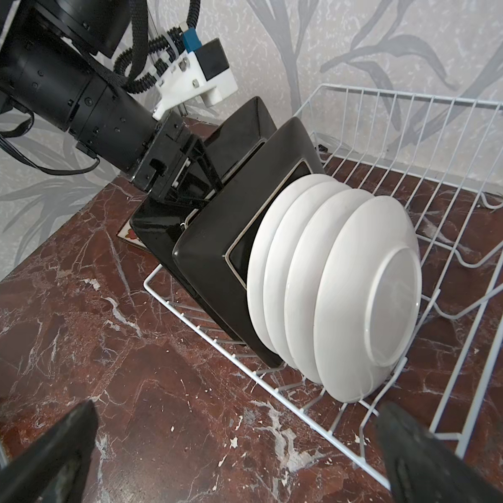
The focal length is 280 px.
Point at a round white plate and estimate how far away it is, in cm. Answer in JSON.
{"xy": [322, 229], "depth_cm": 25.3}
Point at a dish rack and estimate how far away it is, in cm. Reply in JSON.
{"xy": [467, 159], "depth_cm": 45.7}
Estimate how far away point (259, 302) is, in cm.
27.0
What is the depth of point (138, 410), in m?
0.390
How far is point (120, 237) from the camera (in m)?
0.592
